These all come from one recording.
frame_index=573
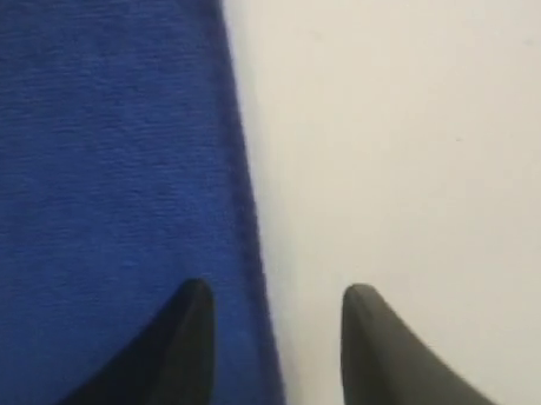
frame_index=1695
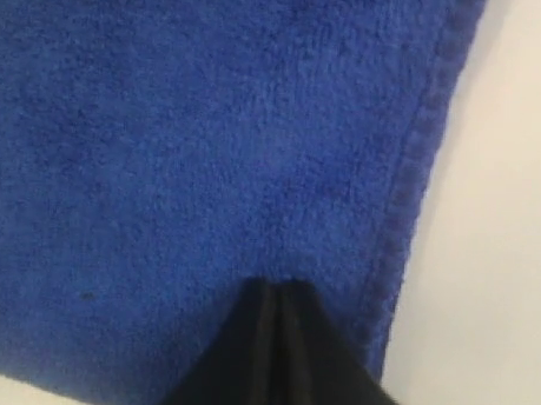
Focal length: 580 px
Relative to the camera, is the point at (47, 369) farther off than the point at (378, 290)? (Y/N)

Y

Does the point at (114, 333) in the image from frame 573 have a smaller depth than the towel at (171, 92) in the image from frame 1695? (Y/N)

N

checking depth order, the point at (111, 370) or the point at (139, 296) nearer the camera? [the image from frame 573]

point at (111, 370)

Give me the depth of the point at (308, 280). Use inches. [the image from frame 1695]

4.8

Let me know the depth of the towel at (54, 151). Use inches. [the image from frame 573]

5.1

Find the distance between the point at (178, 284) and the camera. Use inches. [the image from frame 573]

5.3

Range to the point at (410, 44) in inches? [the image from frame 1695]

4.1

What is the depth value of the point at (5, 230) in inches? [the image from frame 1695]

5.4

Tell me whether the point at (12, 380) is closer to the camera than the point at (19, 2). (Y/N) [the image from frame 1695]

N

